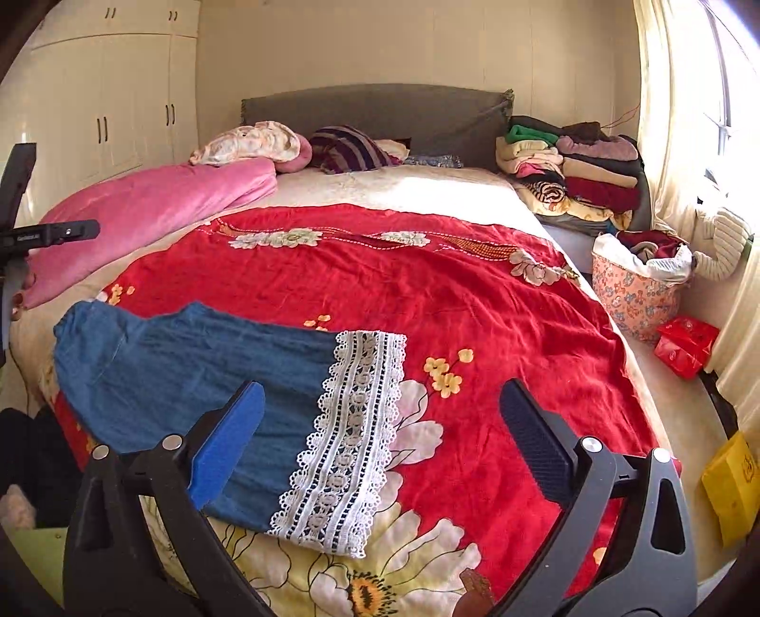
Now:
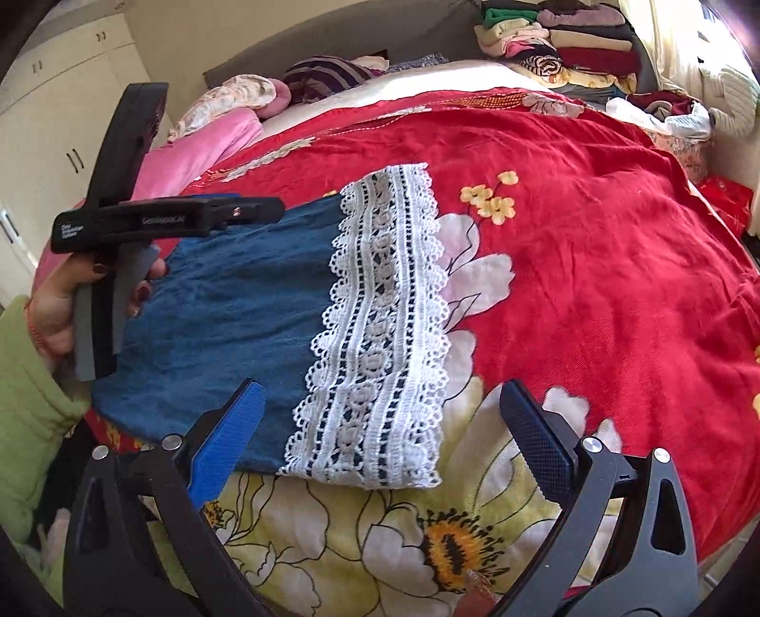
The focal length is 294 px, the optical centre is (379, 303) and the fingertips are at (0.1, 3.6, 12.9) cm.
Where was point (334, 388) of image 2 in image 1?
[309, 490]
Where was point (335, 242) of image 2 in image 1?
[324, 384]
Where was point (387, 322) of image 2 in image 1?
[350, 458]
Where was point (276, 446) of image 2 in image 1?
[264, 516]
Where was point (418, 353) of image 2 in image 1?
[365, 483]
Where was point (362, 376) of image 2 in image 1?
[328, 487]
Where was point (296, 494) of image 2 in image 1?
[270, 546]
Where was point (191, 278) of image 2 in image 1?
[199, 356]
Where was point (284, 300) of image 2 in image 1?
[280, 414]
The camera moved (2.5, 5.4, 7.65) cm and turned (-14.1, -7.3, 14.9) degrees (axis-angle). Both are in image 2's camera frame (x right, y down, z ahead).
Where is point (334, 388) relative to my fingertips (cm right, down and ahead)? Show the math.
Match in image 1: (309, 490)
Lens distortion: significant, but it mostly cancels in the depth
Without the rotation = (309, 490) rotated by (14.1, 7.3, -14.9) degrees = (388, 405)
Parallax in x = 388 - 334 = 54 px
Pixels from centre = 388 - 379 = 9 px
Depth = (focal length * move right - pixels from centre * move ahead) / parallax = (294 * 2.5 - 9 * 7.65) / 54 = (735 - 68.85) / 54 = 666.15 / 54 = 12.3 cm
Right of the camera: about -2.0 cm
Down from the camera: about 3.7 cm
From the fingertips = (right, down, depth) - fingertips = (-2.0, 3.7, 12.3) - (0.1, 3.6, 12.9) = (-2.1, 0.1, -0.6) cm
Between the fingers? maybe
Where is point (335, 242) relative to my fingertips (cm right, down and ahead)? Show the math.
Match in image 1: (324, 384)
Lens distortion: too large to triangulate
Depth: about 18.8 cm
Right of the camera = (x - centre x) * depth / focal length = (335 - 379) * 18.8 / 294 = -2.8 cm
Down from the camera = (y - centre y) * depth / focal length = (242 - 303) * 18.8 / 294 = -3.9 cm
From the fingertips = (right, down, depth) - fingertips = (-2.8, -3.9, 18.8) - (0.1, 3.6, 12.9) = (-2.9, -7.5, 5.9) cm
Between the fingers? no
